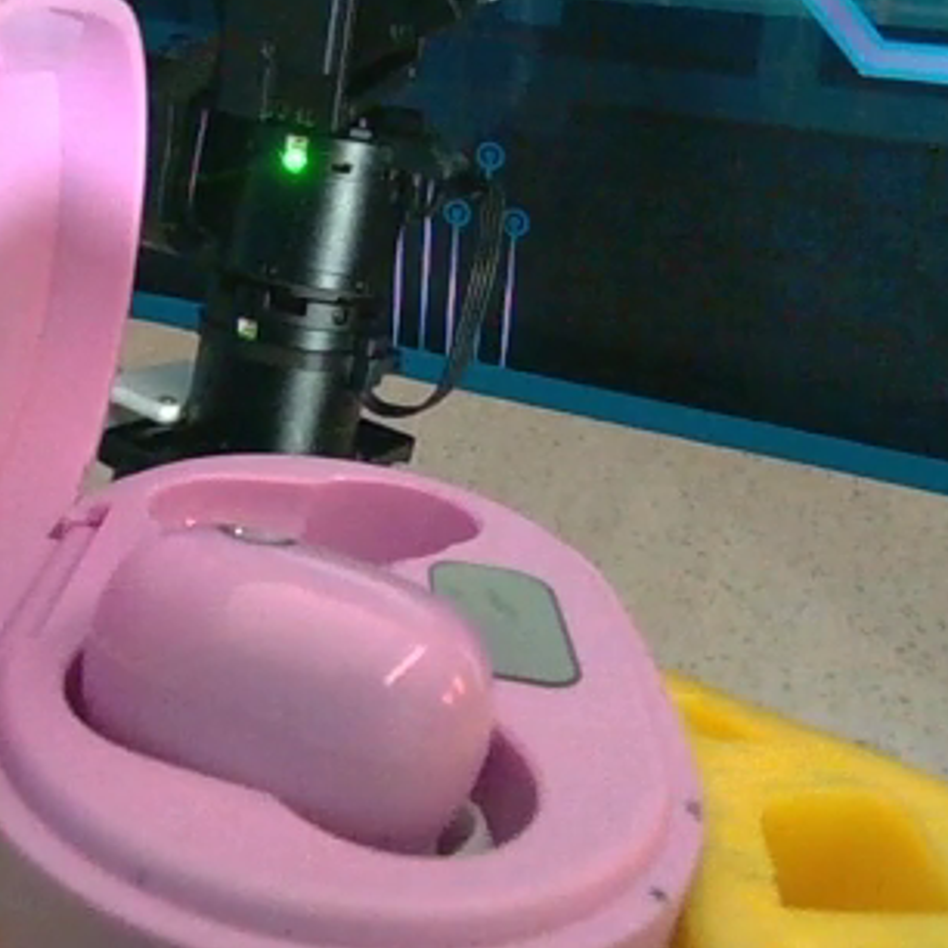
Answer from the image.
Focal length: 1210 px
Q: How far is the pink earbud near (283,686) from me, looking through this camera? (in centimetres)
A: About 6.3cm.
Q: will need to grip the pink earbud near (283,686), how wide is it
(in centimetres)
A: About 1.3cm.
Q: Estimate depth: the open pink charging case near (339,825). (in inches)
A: About 2.5in.
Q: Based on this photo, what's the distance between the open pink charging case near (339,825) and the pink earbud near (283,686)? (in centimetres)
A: About 0.8cm.
